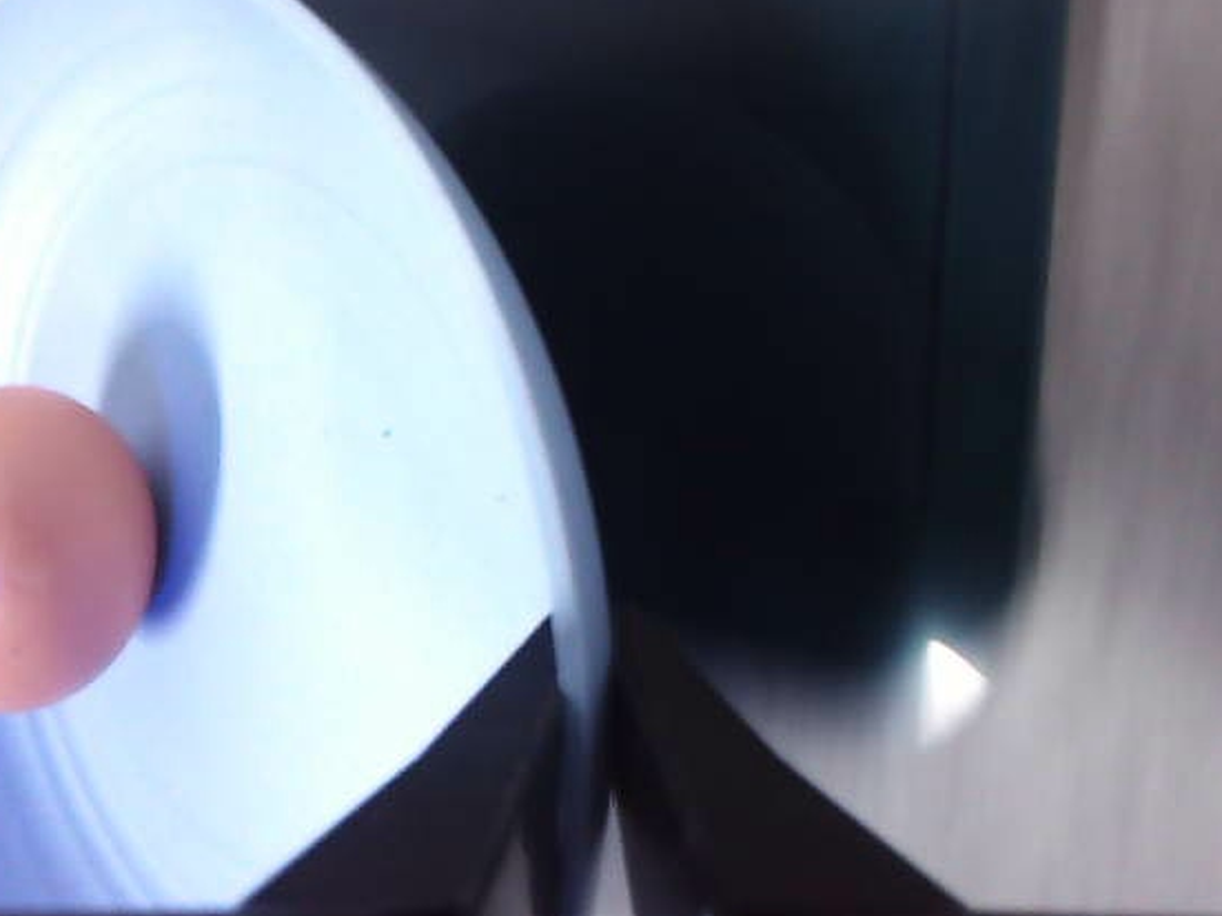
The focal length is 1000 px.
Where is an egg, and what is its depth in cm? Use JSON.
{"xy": [12, 526], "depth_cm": 16.1}
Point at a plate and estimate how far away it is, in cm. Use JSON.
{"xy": [160, 209], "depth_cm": 17.1}
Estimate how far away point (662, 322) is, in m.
0.159
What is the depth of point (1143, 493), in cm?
12.5
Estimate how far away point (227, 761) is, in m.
0.175
